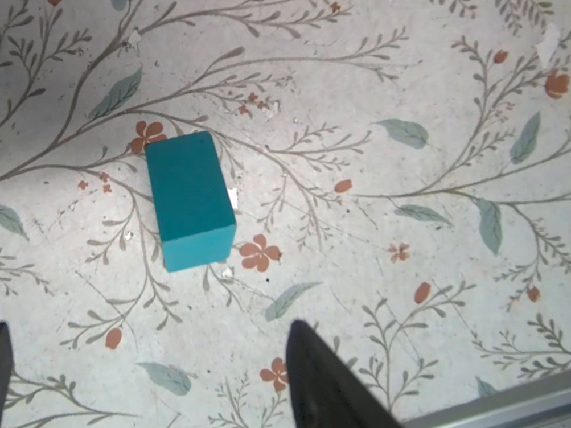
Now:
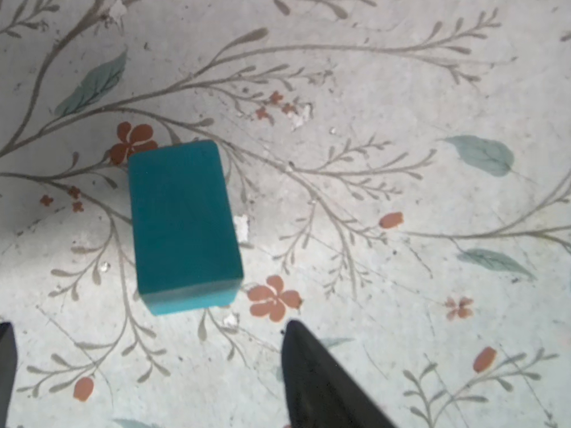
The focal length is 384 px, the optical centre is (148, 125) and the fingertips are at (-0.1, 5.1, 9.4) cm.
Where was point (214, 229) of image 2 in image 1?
[213, 201]
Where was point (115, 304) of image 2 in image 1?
[137, 265]
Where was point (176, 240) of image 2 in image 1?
[184, 211]
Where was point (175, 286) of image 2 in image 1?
[185, 248]
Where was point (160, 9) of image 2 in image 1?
[166, 36]
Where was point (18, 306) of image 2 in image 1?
[61, 272]
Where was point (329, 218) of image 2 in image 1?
[297, 187]
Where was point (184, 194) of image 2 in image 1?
[189, 174]
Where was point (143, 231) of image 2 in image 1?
[158, 205]
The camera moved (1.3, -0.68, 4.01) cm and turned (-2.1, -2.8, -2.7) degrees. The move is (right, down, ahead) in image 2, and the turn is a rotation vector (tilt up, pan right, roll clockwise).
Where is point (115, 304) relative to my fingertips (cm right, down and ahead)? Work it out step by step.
Match in image 1: (137, 265)
Lens distortion: small
Corrected for the turn = (137, 265) rotated by (2.1, 2.8, 2.7) degrees = (150, 249)
Parallax in y = 249 - 304 = -55 px
Pixels from centre = 249 - 125 = 124 px
Depth = (focal length · move down - pixels from centre · move ahead) / parallax = (384 · (-0.68) - 124 · 4.01) / (-55) = (-261.12 - 497.24) / (-55) = -758.36 / (-55) = 13.8 cm
Right of the camera ≈ -1.2 cm
Down from the camera ≈ 6.0 cm
Offset = (right, down, depth) - fingertips = (-1.2, 6.0, 13.8) - (-0.1, 5.1, 9.4) = (-1.1, 0.9, 4.4) cm
Would the fingertips close on that exact spot? no
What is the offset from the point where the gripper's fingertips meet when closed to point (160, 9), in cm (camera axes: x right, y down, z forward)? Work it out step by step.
Match in image 1: (166, 36)
Lens distortion: small
Corrected for the turn = (166, 36) rotated by (2.1, 2.8, 2.7) degrees = (190, 22)
Parallax in x = 190 - 160 = 30 px
Pixels from centre = 190 - 148 = 42 px
Depth = (focal length · move right - pixels from centre · move ahead) / parallax = (384 · 1.3 - 42 · 4.01) / 30 = (499.2 - 168.42) / 30 = 330.78 / 30 = 11.0 cm
Right of the camera ≈ 0.4 cm
Down from the camera ≈ -3.1 cm
Offset = (right, down, depth) - fingertips = (0.4, -3.1, 11.0) - (-0.1, 5.1, 9.4) = (0.5, -8.2, 1.6) cm
Would the fingertips close on that exact spot? no
